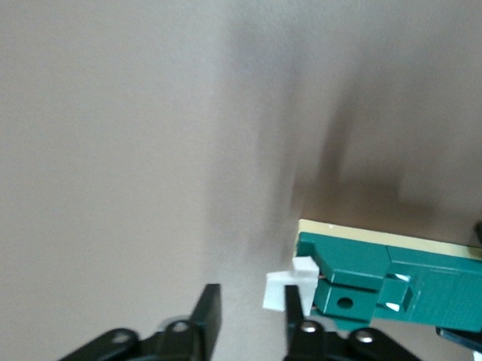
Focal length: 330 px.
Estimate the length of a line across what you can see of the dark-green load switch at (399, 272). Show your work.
True size ~ 4.9 cm
Endpoints: (392, 319), (405, 237)
Size in pixels = sqrt((405 - 392)**2 + (319 - 237)**2) = 83 px
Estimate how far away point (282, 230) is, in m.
0.213
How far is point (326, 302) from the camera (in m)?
0.176
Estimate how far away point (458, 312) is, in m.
0.192
